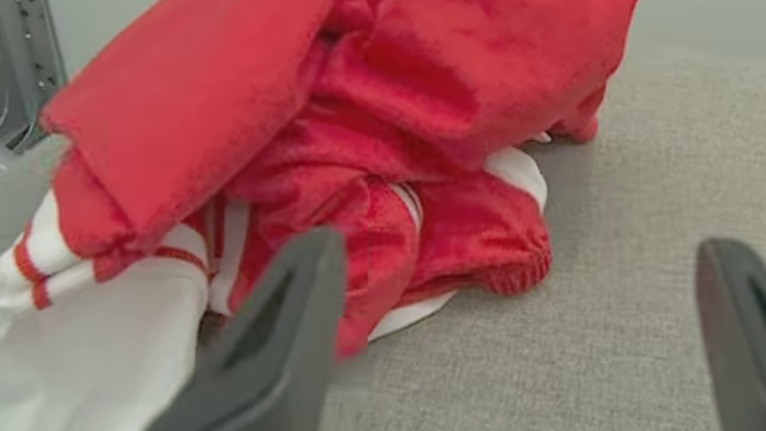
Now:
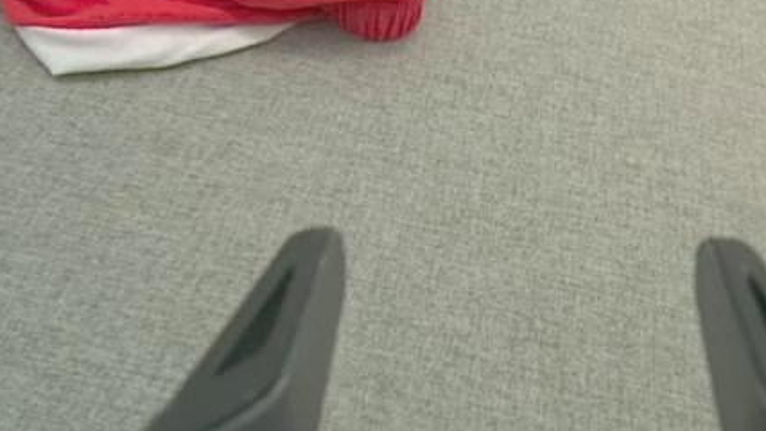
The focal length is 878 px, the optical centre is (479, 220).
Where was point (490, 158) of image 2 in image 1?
[659, 403]
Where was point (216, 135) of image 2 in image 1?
[409, 407]
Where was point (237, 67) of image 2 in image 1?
[417, 337]
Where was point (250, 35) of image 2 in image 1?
[426, 305]
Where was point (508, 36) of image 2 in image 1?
[653, 275]
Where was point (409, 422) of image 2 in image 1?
out of view
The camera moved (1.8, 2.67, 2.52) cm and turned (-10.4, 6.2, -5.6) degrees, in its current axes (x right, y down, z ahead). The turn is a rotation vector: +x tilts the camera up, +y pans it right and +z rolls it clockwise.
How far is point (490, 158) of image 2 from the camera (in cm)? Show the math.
Match in image 1: (659, 403)
Lens distortion: small
Corrected for the turn = (659, 403) rotated by (10.4, -6.2, 5.6) degrees = (549, 251)
Shift in y = 251 - 158 = 93 px
Pixels from centre = 251 - 220 = 31 px
Depth = (focal length · move down - pixels from centre · move ahead) / shift = (878 · 2.67 - 31 · 2.52) / 93 = (2344.26 - 78.12) / 93 = 2266.14 / 93 = 24.4 cm
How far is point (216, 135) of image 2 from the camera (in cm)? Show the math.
Match in image 1: (409, 407)
Lens distortion: small
Corrected for the turn = (409, 407) rotated by (10.4, -6.2, 5.6) degrees = (304, 234)
Shift in y = 234 - 135 = 99 px
Pixels from centre = 234 - 220 = 14 px
Depth = (focal length · move down - pixels from centre · move ahead) / shift = (878 · 2.67 - 14 · 2.52) / 99 = (2344.26 - 35.28) / 99 = 2308.98 / 99 = 23.3 cm
